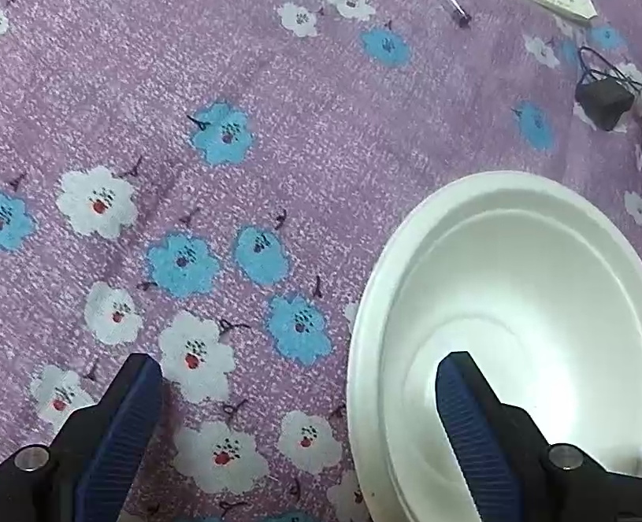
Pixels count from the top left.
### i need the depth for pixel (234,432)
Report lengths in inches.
5.2 in

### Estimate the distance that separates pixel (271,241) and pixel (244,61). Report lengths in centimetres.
7.2 cm

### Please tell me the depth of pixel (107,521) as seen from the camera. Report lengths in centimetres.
7.4 cm

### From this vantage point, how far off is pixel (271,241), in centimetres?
15.5 cm

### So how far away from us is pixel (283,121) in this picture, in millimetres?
170 mm

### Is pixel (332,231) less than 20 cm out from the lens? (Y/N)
Y

